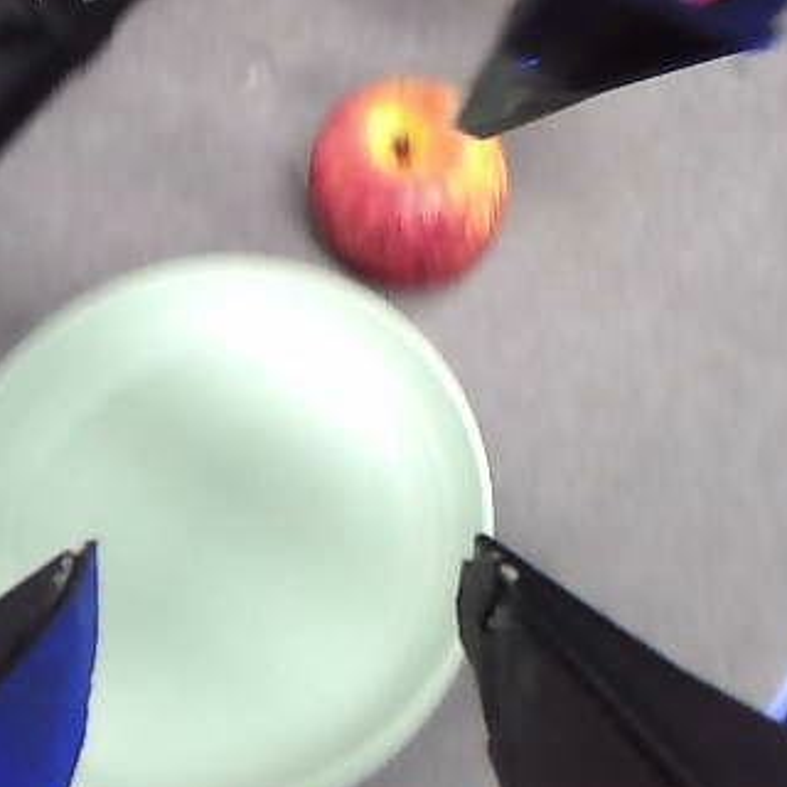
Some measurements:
Question: What's the horizontal offset of the green plate seen at column 261, row 446 from the tool tip in this view in centimetres? Leave out the unit. Positive means left.
Answer: 0.9

Question: If we only count the gripper's forward direction, how far is the green plate seen at column 261, row 446 from the fingertips in centimetres? Leave out the unit.
Answer: 27.1

